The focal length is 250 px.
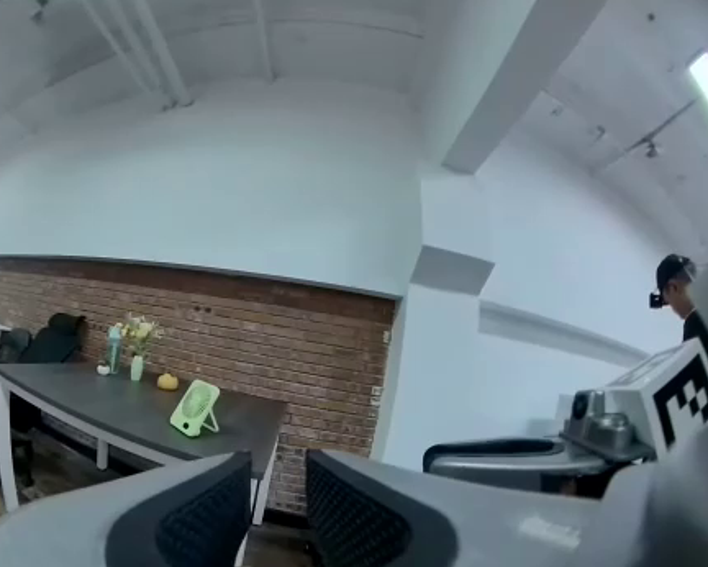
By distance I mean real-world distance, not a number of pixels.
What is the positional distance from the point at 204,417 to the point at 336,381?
864 millimetres

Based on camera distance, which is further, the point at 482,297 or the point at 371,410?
the point at 482,297

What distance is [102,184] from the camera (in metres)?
1.255

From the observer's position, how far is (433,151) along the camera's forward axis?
158.4 cm

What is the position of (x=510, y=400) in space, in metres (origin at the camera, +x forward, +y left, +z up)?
(1.415, -1.034, -0.685)

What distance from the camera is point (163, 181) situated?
1336 mm

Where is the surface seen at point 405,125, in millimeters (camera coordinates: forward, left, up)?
(1764, -414, 1154)

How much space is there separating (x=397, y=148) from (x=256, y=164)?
36.80 inches

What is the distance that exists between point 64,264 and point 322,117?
2303 mm

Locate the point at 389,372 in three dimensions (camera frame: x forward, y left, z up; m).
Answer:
(1.333, -0.209, -0.485)

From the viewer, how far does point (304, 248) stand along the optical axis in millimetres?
1358

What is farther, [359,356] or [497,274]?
[497,274]

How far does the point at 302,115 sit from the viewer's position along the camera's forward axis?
5.407ft

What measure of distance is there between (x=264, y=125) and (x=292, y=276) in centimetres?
116.0

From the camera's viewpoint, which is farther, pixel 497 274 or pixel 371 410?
pixel 497 274

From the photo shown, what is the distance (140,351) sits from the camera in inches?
35.52

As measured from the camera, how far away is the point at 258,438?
2.094ft

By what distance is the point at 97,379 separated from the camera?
665 mm

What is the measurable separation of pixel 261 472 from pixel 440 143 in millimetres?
1839

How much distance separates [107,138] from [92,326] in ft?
5.506

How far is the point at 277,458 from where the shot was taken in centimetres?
112.7
